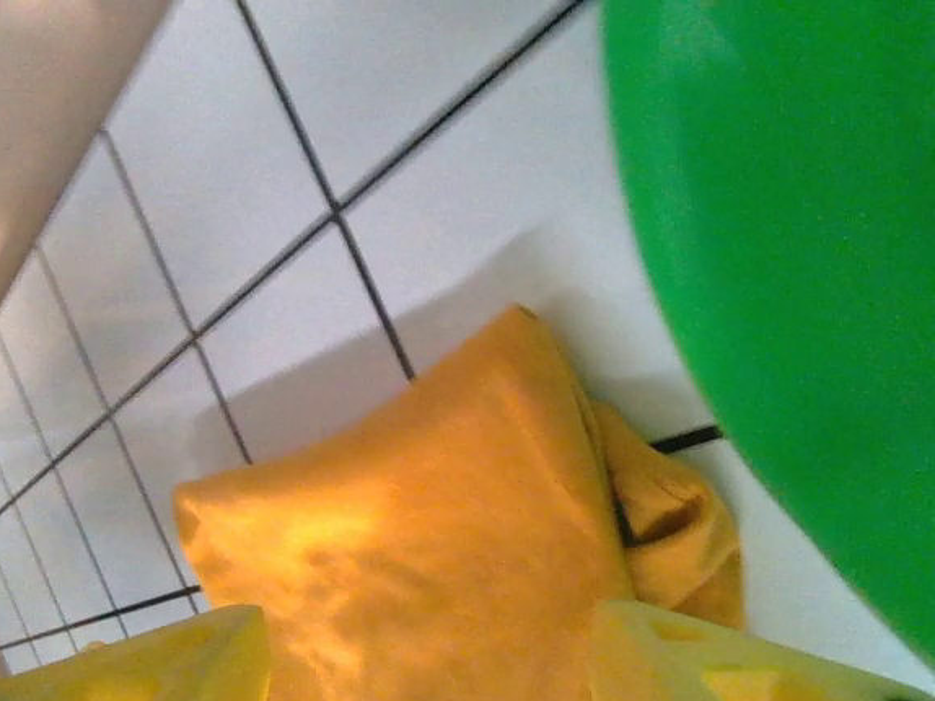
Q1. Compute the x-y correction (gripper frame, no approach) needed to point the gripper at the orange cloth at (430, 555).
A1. Right: 0.1 inches, then down: 1.7 inches.

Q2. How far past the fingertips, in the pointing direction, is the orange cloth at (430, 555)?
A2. 2.7 inches.

